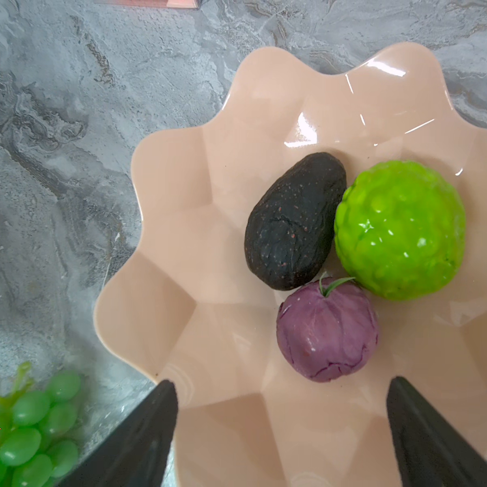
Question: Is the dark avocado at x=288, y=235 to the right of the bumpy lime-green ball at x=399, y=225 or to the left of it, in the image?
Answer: left

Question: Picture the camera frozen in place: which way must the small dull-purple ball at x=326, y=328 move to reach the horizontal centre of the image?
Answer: left

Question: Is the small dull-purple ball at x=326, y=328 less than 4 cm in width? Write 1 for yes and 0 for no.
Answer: 0

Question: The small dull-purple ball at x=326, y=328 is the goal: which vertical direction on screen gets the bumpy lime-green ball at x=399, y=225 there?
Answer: down

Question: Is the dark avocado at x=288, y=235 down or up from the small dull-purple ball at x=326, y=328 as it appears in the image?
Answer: up

